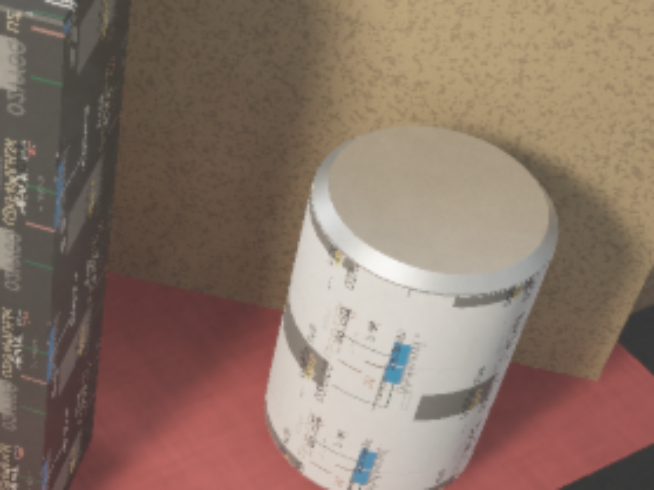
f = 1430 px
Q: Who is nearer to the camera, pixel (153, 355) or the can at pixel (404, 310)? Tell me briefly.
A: Pretty sure it's the can at pixel (404, 310).
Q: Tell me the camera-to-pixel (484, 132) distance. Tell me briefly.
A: Maybe 19.0 inches.
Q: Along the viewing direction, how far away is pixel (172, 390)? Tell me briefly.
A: 20.2 inches or so.
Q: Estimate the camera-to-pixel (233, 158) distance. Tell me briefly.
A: Somewhere near 19.8 inches.
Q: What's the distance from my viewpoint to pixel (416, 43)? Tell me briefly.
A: Maybe 18.2 inches.
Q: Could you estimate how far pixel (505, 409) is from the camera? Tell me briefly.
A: Depth: 21.1 inches.
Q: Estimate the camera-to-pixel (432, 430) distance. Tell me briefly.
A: Looks like 18.3 inches.
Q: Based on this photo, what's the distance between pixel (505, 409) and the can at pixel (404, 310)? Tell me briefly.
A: Estimated: 4.9 inches.
